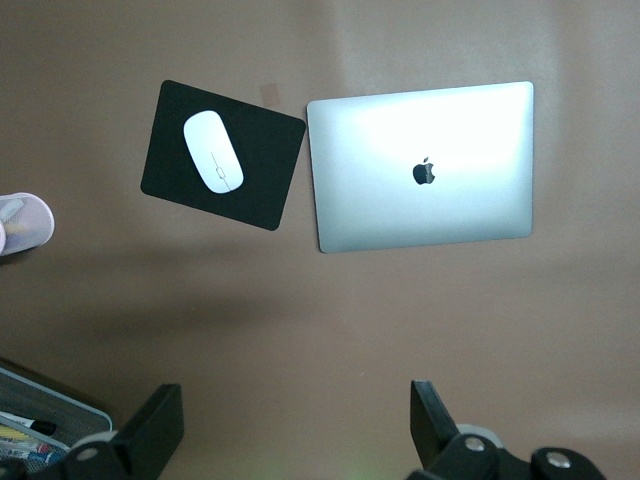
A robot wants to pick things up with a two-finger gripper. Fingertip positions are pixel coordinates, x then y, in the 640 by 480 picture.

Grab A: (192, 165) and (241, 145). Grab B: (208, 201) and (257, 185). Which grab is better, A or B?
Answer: A

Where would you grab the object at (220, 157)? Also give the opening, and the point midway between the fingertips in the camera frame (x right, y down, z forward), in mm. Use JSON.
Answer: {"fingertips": [[191, 163], [240, 142]], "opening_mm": 76, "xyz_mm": [-149, -127, 538]}

